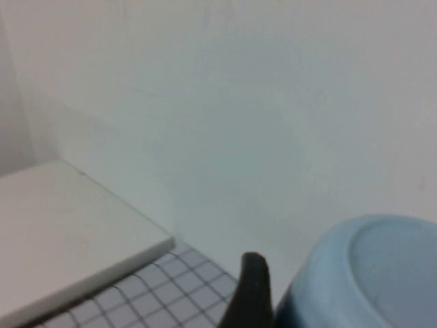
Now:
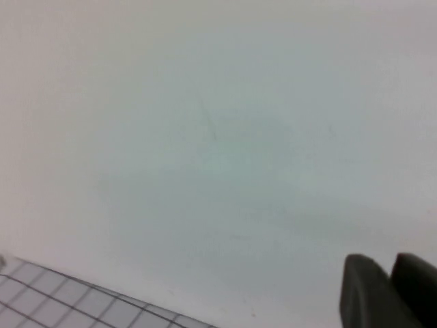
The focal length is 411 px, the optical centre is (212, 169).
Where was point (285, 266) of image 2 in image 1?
out of view
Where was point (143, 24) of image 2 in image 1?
[391, 86]
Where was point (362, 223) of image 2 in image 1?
out of view
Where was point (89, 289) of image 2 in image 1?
hidden
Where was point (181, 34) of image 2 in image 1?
[425, 100]
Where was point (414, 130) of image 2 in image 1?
out of view
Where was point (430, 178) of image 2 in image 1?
out of view
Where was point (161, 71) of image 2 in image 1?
[394, 125]
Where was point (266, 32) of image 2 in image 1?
out of view
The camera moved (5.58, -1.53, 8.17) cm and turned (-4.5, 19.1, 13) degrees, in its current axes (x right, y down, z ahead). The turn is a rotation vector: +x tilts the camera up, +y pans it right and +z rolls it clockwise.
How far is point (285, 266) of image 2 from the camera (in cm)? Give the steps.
Same point in image 1: out of view, so can't triangulate
Estimated depth ≈ 35.6 cm
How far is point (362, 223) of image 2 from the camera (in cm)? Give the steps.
Same point in image 1: out of view, so can't triangulate
Estimated depth ≈ 29.2 cm
